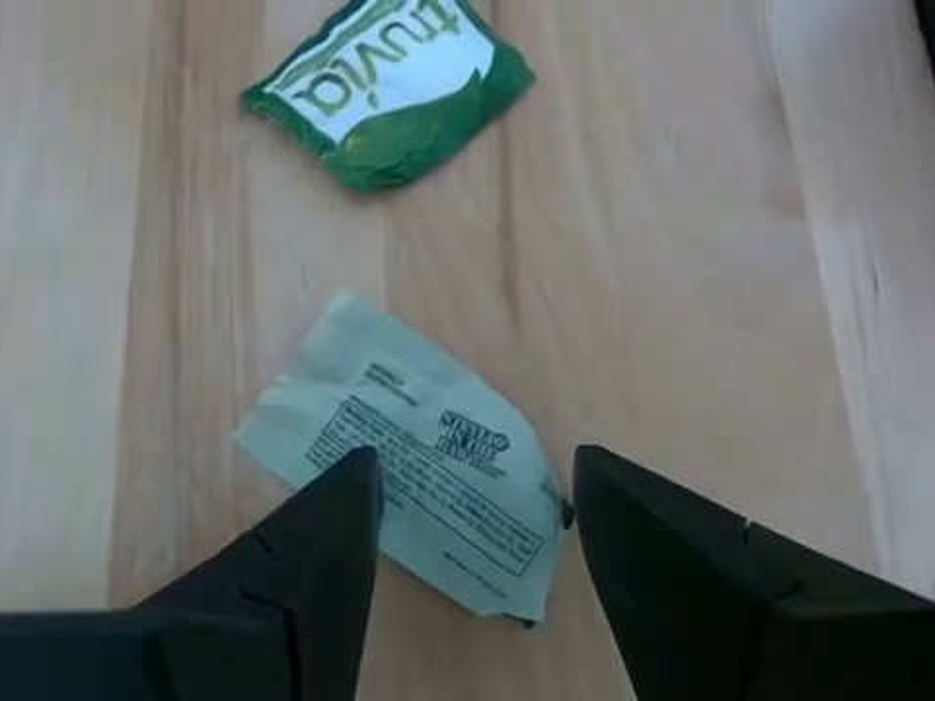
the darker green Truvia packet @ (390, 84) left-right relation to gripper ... left
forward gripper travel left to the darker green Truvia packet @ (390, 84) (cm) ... 3.9
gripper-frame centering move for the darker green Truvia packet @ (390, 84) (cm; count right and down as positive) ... -1.5, -6.4
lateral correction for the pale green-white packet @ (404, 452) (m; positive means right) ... -0.011
